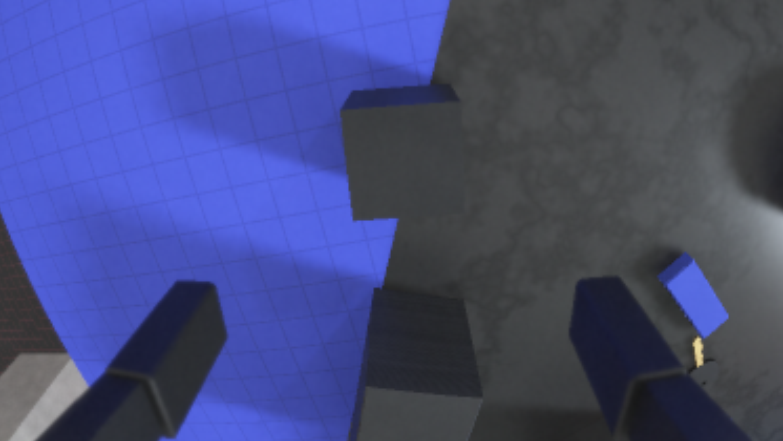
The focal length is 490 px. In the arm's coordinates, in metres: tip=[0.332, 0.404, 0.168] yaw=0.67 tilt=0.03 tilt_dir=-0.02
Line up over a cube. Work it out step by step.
Cube: at (404, 152)
Going straight down, the gripper lands at: (398, 160)
Offset right in the picture ≈ 0.002 m
Offset up in the picture ≈ 0.003 m
Picture right, in the arm's axes = (cos(yaw), sin(yaw)) = (cos(0.67), sin(0.67)) = (0.784, 0.621)
Picture up, in the arm's axes = (-sin(yaw), cos(yaw)) = (-0.621, 0.784)
Move = offset right * picture right + offset up * picture up = 0.002 * (0.784, 0.621) + 0.003 * (-0.621, 0.784) = (0.000, 0.004) m
Target = tip + move = (0.332, 0.404) + (0.000, 0.004) = (0.332, 0.408) m
Length of the move = sqrt(0.000^2 + 0.004^2) = 0.004 m
Lined up already (within 0.02 m)? 0.004 < 0.02, so yes
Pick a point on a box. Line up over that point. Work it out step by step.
Box: at (410, 412)
Going straight down, the gripper lands at: (398, 160)
Offset right in the picture ≈ 0.002 m
Offset up in the picture ≈ -0.101 m
Picture right, in the arm's axes = (cos(yaw), sin(yaw)) = (cos(0.67), sin(0.67)) = (0.784, 0.621)
Picture up, in the arm's axes = (-sin(yaw), cos(yaw)) = (-0.621, 0.784)
Move = offset right * picture right + offset up * picture up = 0.002 * (0.784, 0.621) + (-0.101) * (-0.621, 0.784) = (0.064, -0.078) m
Target = tip + move = (0.332, 0.404) + (0.064, -0.078) = (0.396, 0.326) m
Length of the move = sqrt(0.064^2 + (-0.078)^2) = 0.101 m
Lined up already (within 0.02 m)? 0.101 >= 0.02, so no
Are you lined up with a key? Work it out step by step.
Key: at (702, 368)
Going straight down, the gripper lands at: (398, 160)
Offset right in the picture ≈ 0.207 m
Offset up in the picture ≈ -0.173 m
Picture right, in the arm's axes = (cos(yaw), sin(yaw)) = (cos(0.67), sin(0.67)) = (0.784, 0.621)
Picture up, in the arm's axes = (-sin(yaw), cos(yaw)) = (-0.621, 0.784)
Move = offset right * picture right + offset up * picture up = 0.207 * (0.784, 0.621) + (-0.173) * (-0.621, 0.784) = (0.270, -0.007) m
Target = tip + move = (0.332, 0.404) + (0.270, -0.007) = (0.602, 0.397) m
Length of the move = sqrt(0.270^2 + (-0.007)^2) = 0.270 m
Lined up (within 0.02 m)? 0.270 >= 0.02, so no
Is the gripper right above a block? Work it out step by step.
Block: at (693, 295)
Going straight down, the gripper lands at: (398, 160)
Offset right in the picture ≈ 0.172 m
Offset up in the picture ≈ -0.100 m
Picture right, in the arm's axes = (cos(yaw), sin(yaw)) = (cos(0.67), sin(0.67)) = (0.784, 0.621)
Picture up, in the arm's axes = (-sin(yaw), cos(yaw)) = (-0.621, 0.784)
Move = offset right * picture right + offset up * picture up = 0.172 * (0.784, 0.621) + (-0.100) * (-0.621, 0.784) = (0.197, 0.028) m
Target = tip + move = (0.332, 0.404) + (0.197, 0.028) = (0.529, 0.432) m
Length of the move = sqrt(0.197^2 + 0.028^2) = 0.199 m
Lined up (within 0.02 m)? 0.199 >= 0.02, so no
